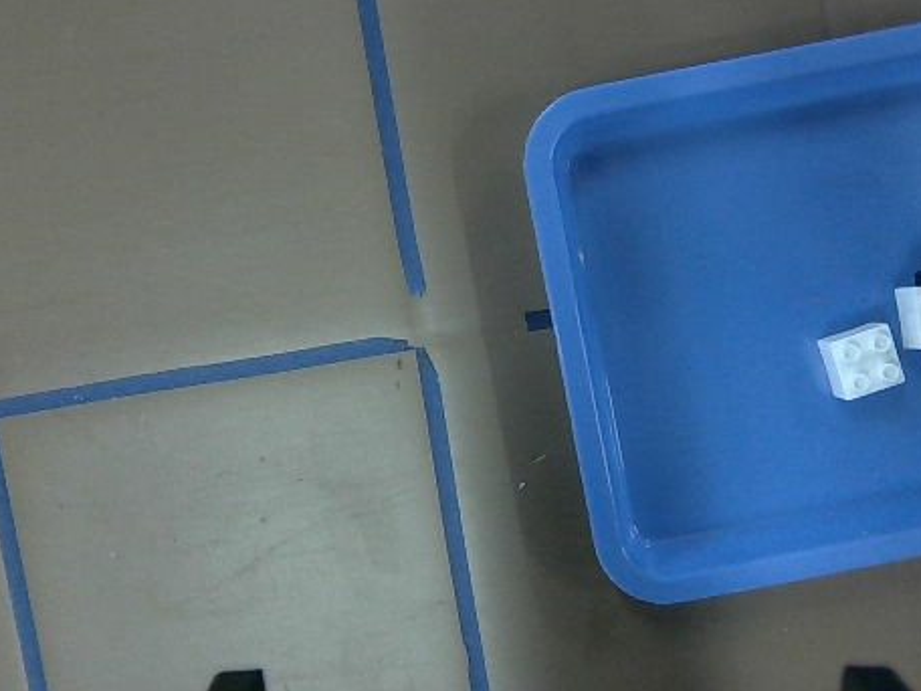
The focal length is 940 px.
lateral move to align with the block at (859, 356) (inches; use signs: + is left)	-7.1
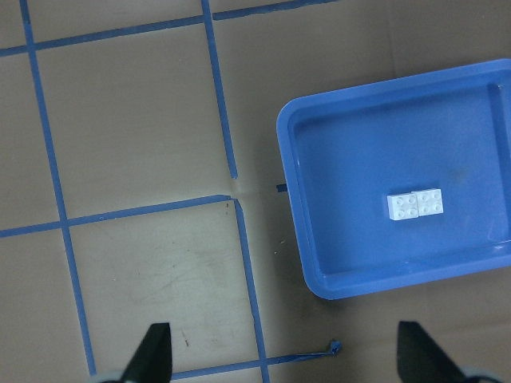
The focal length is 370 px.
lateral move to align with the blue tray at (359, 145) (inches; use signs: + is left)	-4.9
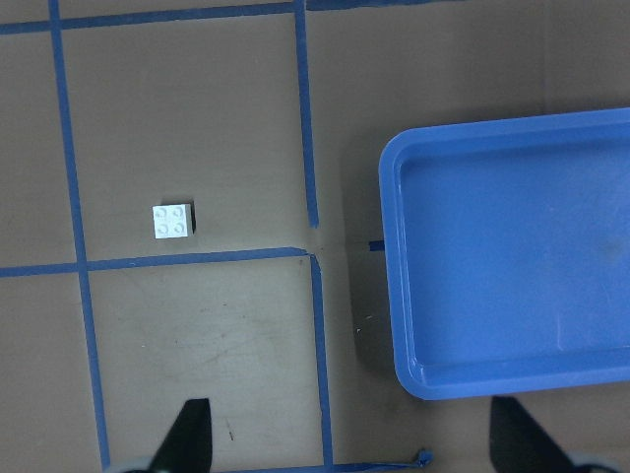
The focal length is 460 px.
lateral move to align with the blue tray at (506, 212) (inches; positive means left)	-7.0
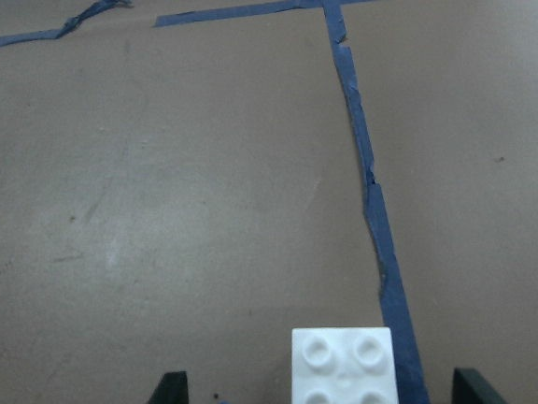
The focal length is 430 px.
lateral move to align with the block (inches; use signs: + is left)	-0.2
